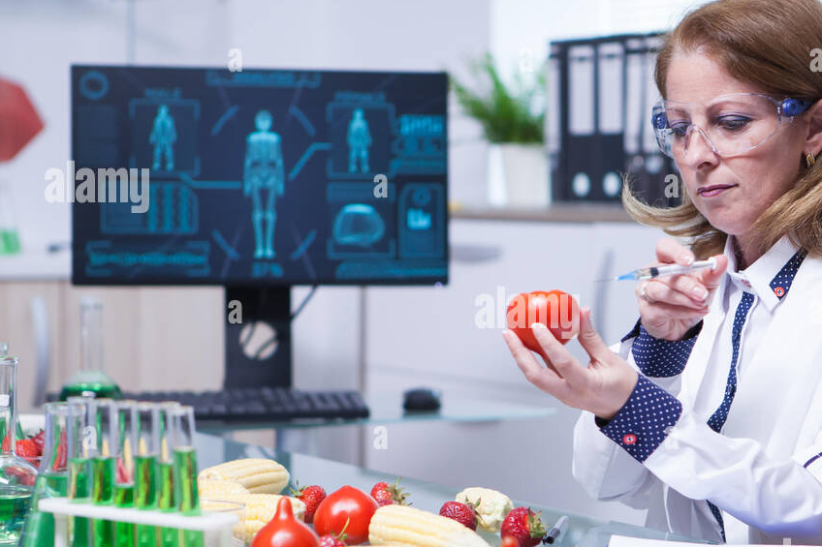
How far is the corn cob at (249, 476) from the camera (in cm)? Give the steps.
Endpoints: (199, 473), (289, 478)
Real span ≈ 10.4 cm
Span in pixels = sqrt((289 - 199)^2 + (478 - 473)^2) = 90 px
Focal length ≈ 1440 px
Distance = focal length * real span / span in pixels = 1440 * 10.4 / 90 = 166.4 cm
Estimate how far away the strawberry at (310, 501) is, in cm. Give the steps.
Endpoints: (310, 485), (310, 523)
Real span ≈ 4.0 cm
Span in pixels = 523 - 485 = 38 px
Distance = focal length * real span / span in pixels = 1440 * 4.0 / 38 = 151.6 cm
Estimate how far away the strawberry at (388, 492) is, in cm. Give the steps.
Endpoints: (369, 493), (407, 493)
Real span ≈ 4.0 cm
Span in pixels = 407 - 369 = 38 px
Distance = focal length * real span / span in pixels = 1440 * 4.0 / 38 = 151.6 cm
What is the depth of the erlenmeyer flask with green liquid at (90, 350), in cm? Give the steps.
Endpoints: (88, 299), (91, 397)
Real span ≈ 22.8 cm
Span in pixels = sqrt((91 - 88)^2 + (397 - 299)^2) = 98 px
Distance = focal length * real span / span in pixels = 1440 * 22.8 / 98 = 335.0 cm
